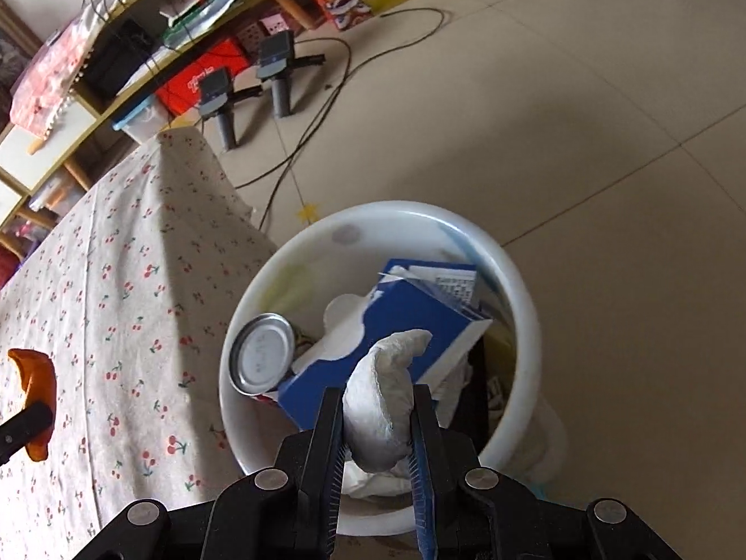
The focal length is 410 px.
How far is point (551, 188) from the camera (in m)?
0.58
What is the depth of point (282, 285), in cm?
27.6
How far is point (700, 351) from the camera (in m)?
0.40
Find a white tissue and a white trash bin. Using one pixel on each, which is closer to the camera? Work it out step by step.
White tissue: pixel (378, 400), depth ≈ 10.0 cm
White trash bin: pixel (337, 255), depth ≈ 28.1 cm
Compare the depths: 10.0 < 28.1
Answer: white tissue
